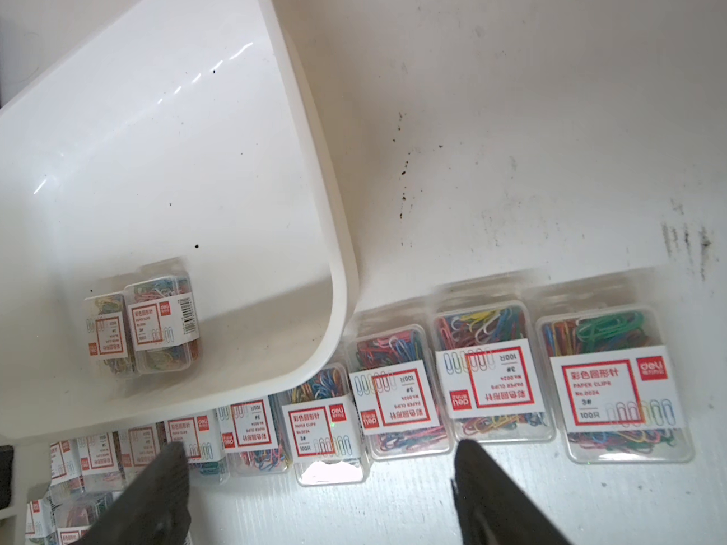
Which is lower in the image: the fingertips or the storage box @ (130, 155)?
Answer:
the fingertips
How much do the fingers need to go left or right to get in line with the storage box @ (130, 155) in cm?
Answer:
left: 17 cm
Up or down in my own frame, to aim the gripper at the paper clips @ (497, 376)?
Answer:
down
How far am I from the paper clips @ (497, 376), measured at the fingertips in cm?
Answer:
14 cm
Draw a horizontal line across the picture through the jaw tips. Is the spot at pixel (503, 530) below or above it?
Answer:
below
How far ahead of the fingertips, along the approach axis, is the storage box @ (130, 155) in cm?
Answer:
28 cm
